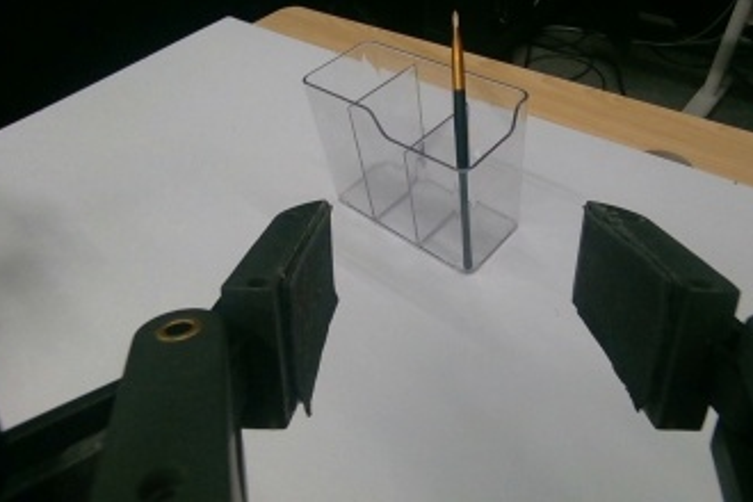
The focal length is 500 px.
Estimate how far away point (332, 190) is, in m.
0.388
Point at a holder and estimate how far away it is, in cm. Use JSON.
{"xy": [418, 169], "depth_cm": 27.6}
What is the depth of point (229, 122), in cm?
47.1
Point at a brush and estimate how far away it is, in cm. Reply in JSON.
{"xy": [459, 126], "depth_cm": 29.3}
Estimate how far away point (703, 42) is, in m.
1.772
